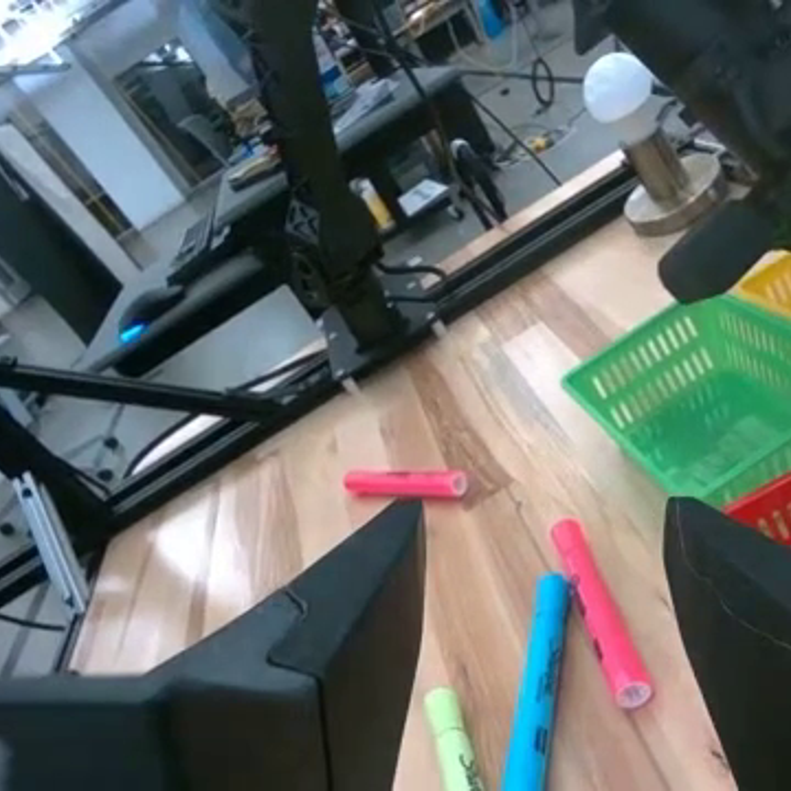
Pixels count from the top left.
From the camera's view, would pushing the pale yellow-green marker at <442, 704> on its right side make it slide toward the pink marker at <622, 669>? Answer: no
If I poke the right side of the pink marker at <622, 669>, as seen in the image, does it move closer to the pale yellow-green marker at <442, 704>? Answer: yes
